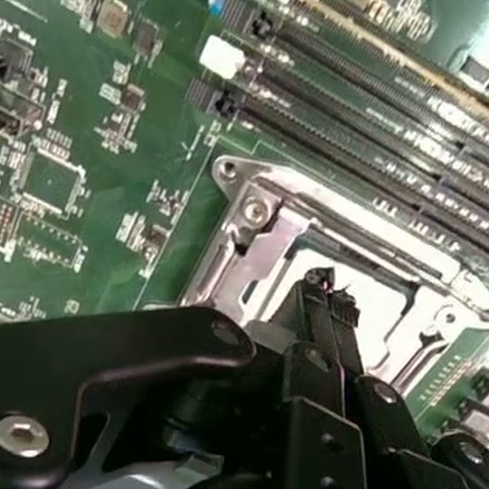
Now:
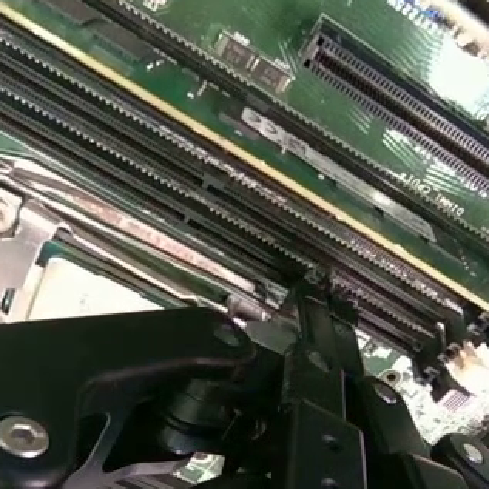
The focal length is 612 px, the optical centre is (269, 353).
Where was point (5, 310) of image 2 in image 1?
[245, 300]
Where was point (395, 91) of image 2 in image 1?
out of view
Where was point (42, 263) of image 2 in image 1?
[289, 255]
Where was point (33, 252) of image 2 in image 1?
[283, 245]
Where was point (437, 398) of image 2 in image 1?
out of view
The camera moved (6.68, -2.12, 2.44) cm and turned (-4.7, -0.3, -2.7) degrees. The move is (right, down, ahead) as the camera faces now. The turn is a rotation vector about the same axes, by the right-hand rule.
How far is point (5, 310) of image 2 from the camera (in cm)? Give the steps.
Same point in image 1: (245, 300)
Lens distortion: small
With the camera's turn undone = (245, 300) rotated by (4.7, 0.3, 2.7) degrees = (252, 248)
Parallax in x = 252 - 5 = 247 px
Pixels from centre = 252 - 269 = -17 px
Depth = (focal length * move right - pixels from centre * move ahead) / parallax = (612 * 6.68 - (-17) * 2.44) / 247 = (4088.16 - (-41.48)) / 247 = 4129.64 / 247 = 16.7 cm
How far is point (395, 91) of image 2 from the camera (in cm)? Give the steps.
Same point in image 1: out of view, so can't triangulate
Depth by eye: about 12.1 cm
